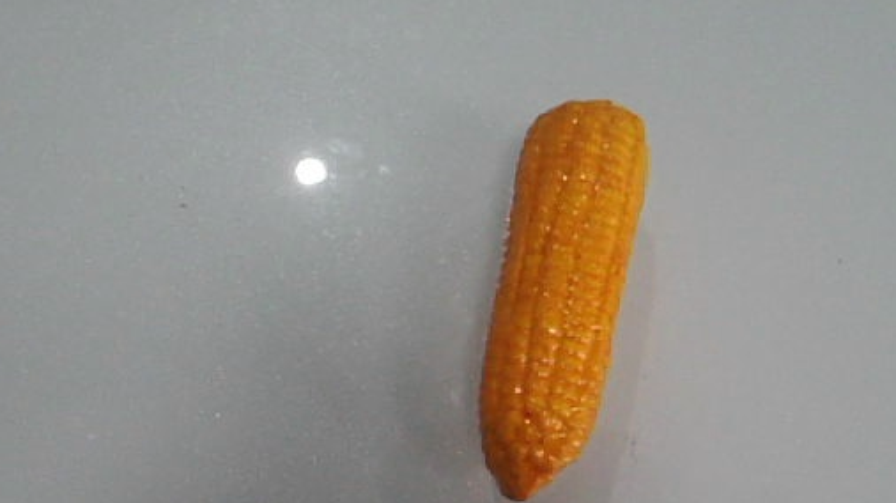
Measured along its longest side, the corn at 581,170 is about 13.3 cm.
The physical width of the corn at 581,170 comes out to 3.8 cm.
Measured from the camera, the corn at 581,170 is 27.9 cm away.
